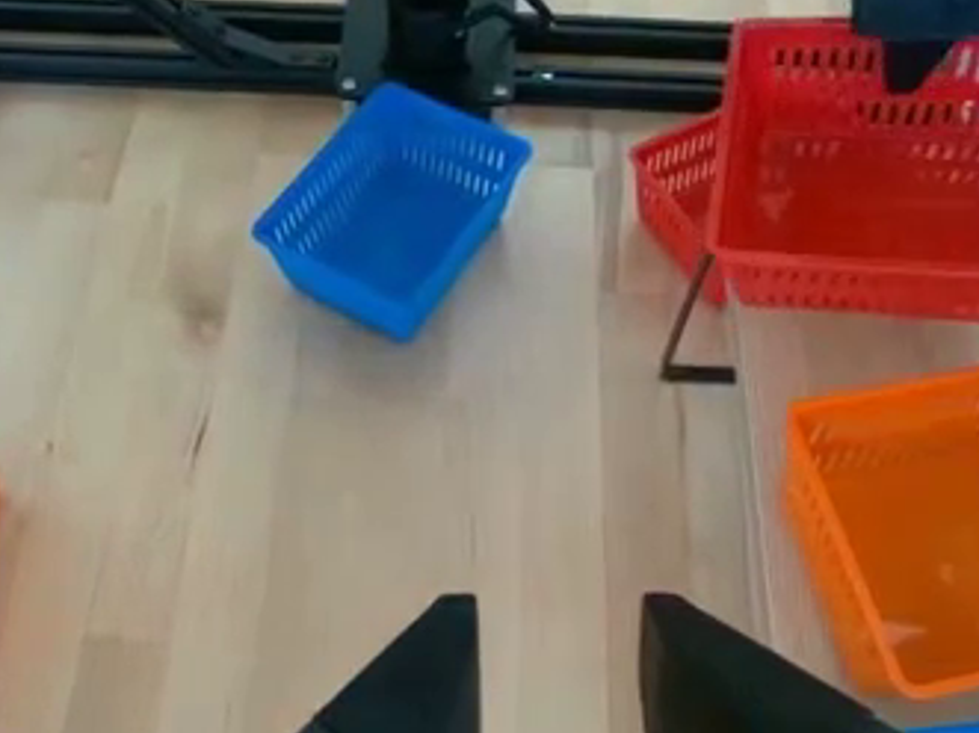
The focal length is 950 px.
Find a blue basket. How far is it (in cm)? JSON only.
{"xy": [374, 229], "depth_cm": 63.7}
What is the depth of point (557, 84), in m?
0.687
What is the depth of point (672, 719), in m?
0.089
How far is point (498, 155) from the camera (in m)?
0.608
